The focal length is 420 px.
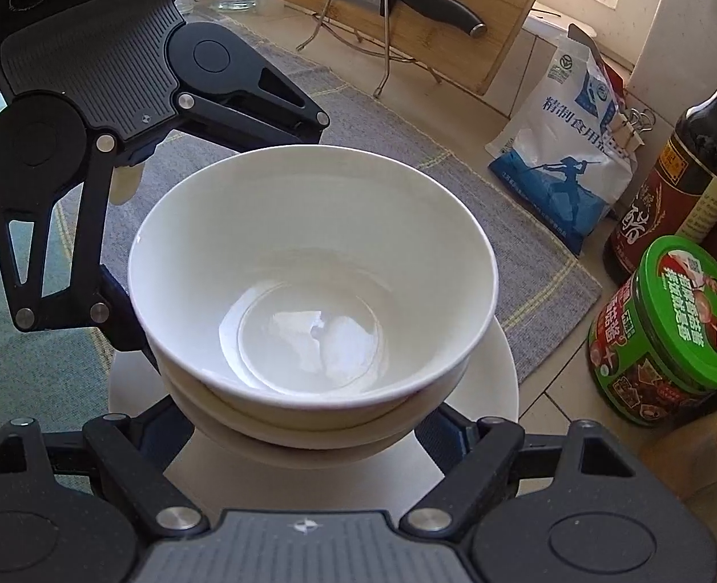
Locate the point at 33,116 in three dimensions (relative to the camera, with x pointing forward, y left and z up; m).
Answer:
(0.110, 0.115, 0.065)

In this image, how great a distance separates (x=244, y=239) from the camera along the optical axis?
0.487ft

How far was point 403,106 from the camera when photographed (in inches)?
16.16

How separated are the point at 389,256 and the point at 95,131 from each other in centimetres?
12.0

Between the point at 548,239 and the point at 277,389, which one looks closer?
the point at 277,389

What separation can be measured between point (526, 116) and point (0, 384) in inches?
17.87

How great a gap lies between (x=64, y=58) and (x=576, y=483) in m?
0.200

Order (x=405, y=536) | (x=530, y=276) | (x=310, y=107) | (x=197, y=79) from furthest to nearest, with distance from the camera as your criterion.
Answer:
(x=530, y=276) > (x=310, y=107) > (x=197, y=79) > (x=405, y=536)

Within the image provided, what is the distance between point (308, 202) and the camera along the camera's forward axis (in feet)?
0.507

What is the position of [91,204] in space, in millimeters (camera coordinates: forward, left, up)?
(125, 93, 31)

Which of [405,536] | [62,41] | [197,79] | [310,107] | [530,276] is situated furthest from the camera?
[530,276]

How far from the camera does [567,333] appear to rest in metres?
0.263

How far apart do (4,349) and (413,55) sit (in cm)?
43.2

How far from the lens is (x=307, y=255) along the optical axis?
158 millimetres

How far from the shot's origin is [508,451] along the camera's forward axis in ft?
0.273

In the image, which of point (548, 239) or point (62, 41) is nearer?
point (62, 41)

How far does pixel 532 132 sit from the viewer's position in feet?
1.079

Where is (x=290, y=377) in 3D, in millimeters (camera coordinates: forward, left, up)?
(132, 21, -27)

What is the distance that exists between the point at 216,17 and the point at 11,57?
22.58 inches

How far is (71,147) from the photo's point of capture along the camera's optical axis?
121 millimetres

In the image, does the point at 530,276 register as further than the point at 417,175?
Yes

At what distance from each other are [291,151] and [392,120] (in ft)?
0.888

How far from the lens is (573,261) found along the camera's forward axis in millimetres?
302
